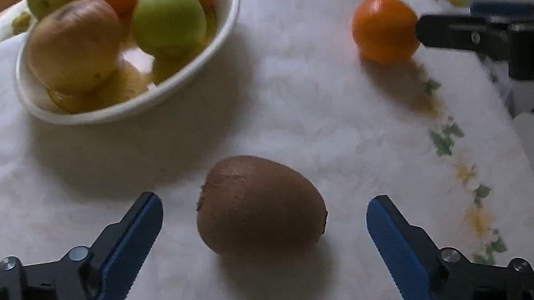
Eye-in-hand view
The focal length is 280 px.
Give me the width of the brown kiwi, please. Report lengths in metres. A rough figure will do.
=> 0.06 m
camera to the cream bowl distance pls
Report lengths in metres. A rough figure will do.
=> 0.20 m
